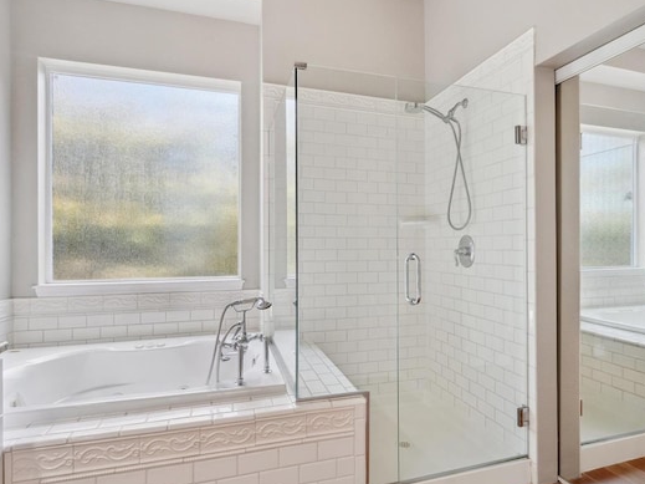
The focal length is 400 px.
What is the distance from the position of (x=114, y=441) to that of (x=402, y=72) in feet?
9.50

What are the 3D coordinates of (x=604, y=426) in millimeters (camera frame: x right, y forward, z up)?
(1446, 2003, -941)

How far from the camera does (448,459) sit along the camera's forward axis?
208 centimetres

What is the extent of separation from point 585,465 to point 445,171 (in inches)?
67.6

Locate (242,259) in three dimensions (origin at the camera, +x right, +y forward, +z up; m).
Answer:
(-0.60, 3.13, -0.13)

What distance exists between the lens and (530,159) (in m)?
2.05

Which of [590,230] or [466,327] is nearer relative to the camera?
[590,230]

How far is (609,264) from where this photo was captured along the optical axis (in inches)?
77.2

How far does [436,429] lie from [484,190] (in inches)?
54.8

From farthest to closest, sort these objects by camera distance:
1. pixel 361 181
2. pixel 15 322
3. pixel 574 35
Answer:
pixel 15 322 → pixel 361 181 → pixel 574 35

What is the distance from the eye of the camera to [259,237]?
124 inches

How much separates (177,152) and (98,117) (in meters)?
0.56

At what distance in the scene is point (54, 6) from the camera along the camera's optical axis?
2.81 metres

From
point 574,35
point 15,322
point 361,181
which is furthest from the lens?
point 15,322

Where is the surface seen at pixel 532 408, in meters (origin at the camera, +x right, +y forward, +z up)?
(1.09, 2.04, -0.86)

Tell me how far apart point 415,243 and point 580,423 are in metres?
1.25

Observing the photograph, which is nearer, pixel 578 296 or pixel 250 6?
pixel 578 296

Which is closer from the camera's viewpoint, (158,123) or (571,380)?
(571,380)

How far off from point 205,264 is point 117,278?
23.6 inches

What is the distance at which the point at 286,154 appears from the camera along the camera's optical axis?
91.2 inches

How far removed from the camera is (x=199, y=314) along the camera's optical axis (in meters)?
3.01

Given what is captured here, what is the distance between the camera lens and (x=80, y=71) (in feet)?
9.48

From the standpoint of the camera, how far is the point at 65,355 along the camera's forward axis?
8.45ft
